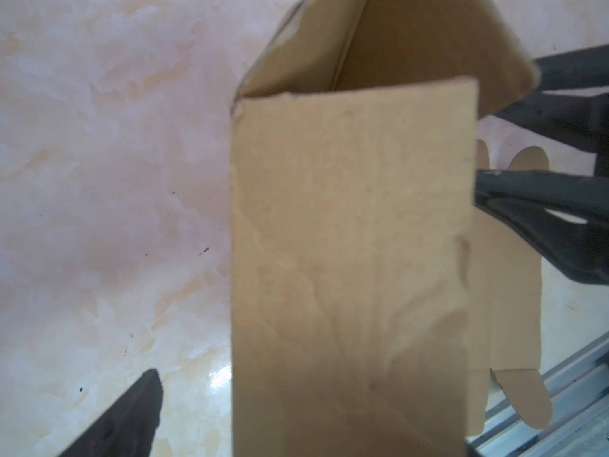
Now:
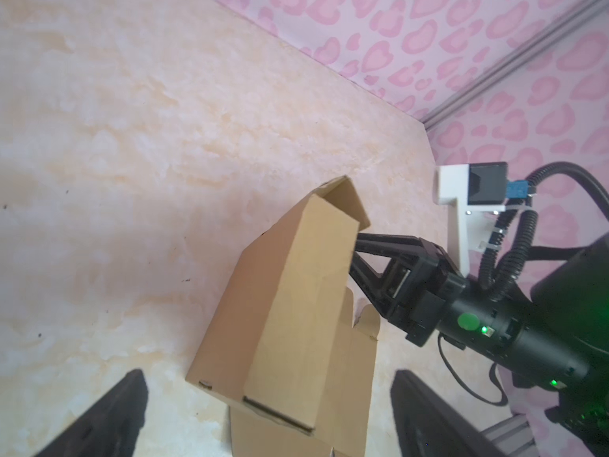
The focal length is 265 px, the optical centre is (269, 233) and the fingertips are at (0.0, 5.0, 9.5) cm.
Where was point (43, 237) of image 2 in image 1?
[11, 291]
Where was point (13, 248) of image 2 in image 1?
out of view
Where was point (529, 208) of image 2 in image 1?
out of view
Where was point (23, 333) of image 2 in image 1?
[64, 394]
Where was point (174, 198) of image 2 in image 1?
[128, 140]
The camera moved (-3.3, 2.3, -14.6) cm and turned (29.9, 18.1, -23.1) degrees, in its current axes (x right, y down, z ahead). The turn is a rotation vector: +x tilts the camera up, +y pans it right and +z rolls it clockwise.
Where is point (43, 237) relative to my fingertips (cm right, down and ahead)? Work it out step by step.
Same point in image 1: (11, 291)
Lens distortion: small
Without the rotation = (11, 291) rotated by (-29.9, -18.1, 23.1) degrees = (-394, 311)
Parallax in x = -394 - 43 = -437 px
Pixels from centre = -394 - 269 = -663 px
Depth = (focal length * move right - pixels from centre * move ahead) / parallax = (265 * (-3.3) - (-663) * (-14.6)) / (-437) = (-874.5 - 9679.8) / (-437) = -10554.3 / (-437) = 24.2 cm
Right of the camera = (x - centre x) * depth / focal length = (43 - 269) * 24.2 / 265 = -20.6 cm
Down from the camera = (y - centre y) * depth / focal length = (237 - 233) * 24.2 / 265 = 0.4 cm
Offset = (right, down, depth) - fingertips = (-20.6, 0.4, 24.2) - (0.0, 5.0, 9.5) = (-20.6, -4.6, 14.7) cm
Between the fingers? no
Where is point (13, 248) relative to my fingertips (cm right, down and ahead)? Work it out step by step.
Same point in image 1: out of view, so can't triangulate
Depth by eye: about 23.0 cm
Right of the camera = (x - centre x) * depth / focal length = (13 - 269) * 23.0 / 265 = -22.2 cm
Down from the camera = (y - centre y) * depth / focal length = (248 - 233) * 23.0 / 265 = 1.3 cm
Offset = (right, down, depth) - fingertips = (-22.2, 1.3, 23.0) - (0.0, 5.0, 9.5) = (-22.2, -3.7, 13.5) cm
Between the fingers? no
